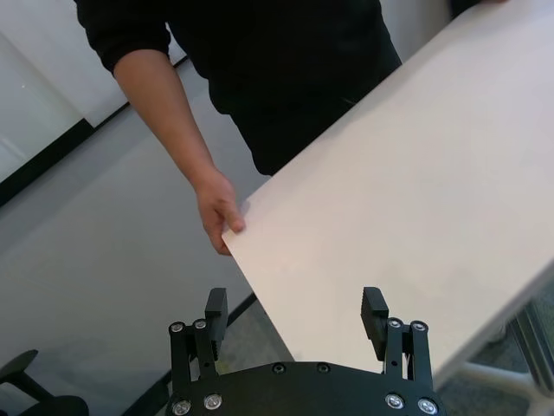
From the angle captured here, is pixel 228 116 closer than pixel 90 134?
No

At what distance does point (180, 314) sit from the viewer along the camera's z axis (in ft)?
4.925

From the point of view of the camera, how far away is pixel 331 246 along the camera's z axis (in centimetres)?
34.5

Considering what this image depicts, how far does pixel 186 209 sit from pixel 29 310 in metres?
0.677

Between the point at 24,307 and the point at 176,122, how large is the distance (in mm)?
1165

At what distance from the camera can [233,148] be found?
1.397 metres

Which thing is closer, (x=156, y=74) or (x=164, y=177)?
(x=156, y=74)

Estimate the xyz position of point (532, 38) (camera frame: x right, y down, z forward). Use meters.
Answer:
(0.314, -0.209, 0.407)

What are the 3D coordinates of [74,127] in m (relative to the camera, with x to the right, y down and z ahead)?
(-0.661, -0.279, 1.124)

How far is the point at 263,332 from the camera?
142.2 centimetres

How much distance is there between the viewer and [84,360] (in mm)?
1378

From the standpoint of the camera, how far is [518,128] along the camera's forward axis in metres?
0.318

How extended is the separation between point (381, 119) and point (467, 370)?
691 millimetres

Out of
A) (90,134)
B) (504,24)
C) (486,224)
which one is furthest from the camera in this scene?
(90,134)

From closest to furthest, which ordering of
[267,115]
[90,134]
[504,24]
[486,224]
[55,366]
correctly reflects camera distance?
[486,224], [504,24], [267,115], [90,134], [55,366]

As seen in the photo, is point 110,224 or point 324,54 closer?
point 324,54

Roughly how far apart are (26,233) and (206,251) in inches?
25.55

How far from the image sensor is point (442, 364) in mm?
209

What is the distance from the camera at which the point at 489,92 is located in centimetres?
37.8

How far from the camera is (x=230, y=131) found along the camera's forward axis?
54.03 inches

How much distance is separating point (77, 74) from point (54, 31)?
5.10 inches

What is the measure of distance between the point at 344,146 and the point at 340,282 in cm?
23.3

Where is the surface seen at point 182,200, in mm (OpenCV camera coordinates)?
(-363, -44, 1356)
